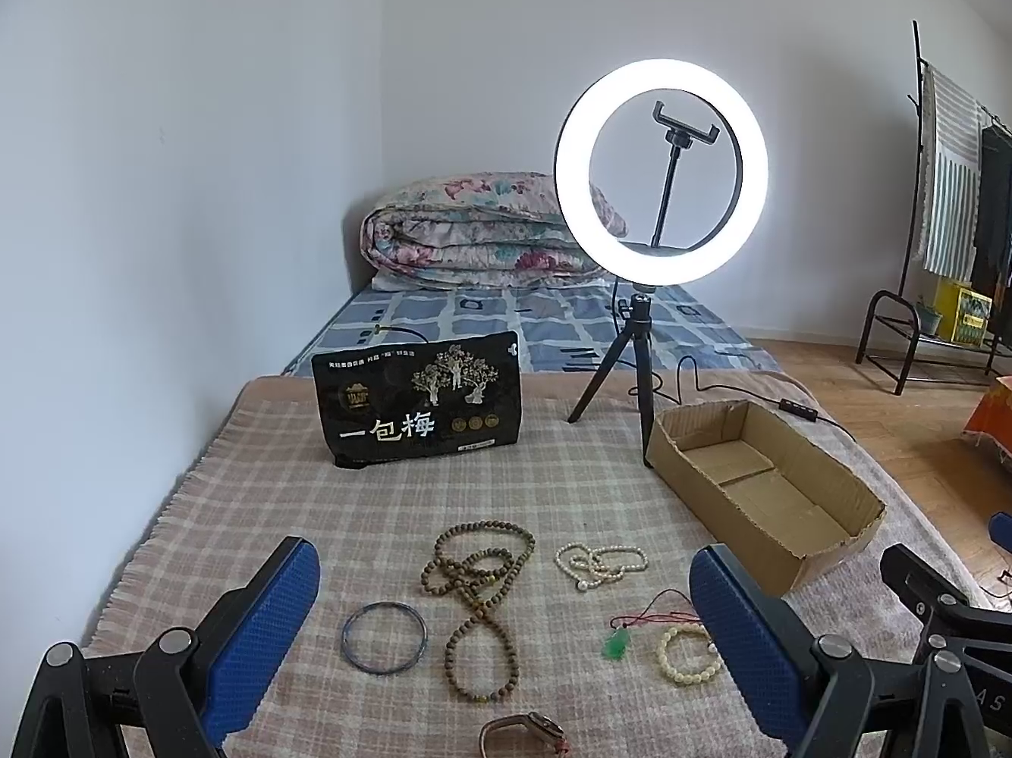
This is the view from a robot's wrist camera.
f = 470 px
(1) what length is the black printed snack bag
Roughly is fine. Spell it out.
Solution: Two hundred thirty-five millimetres
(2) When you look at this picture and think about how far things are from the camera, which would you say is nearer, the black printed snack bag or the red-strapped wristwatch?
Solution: The red-strapped wristwatch
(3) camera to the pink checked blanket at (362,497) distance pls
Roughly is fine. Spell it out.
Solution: Four hundred ninety-two millimetres
